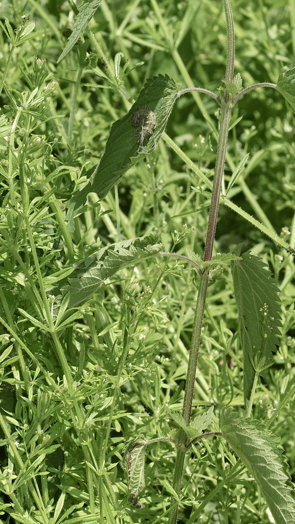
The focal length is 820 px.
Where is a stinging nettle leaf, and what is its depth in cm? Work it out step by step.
Position in the image: (254, 313)
Edges: (247, 403), (253, 255)
Apparent size = √((253 - 247)² + (403 - 255)²) = 148 px
True size ≈ 6.5 cm
Distance from the camera = focal length × true size / apparent size = 820 × 6.5 / 148 = 36.0 cm
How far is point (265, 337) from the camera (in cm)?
35.3
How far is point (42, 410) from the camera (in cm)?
32.5
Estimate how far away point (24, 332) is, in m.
0.351
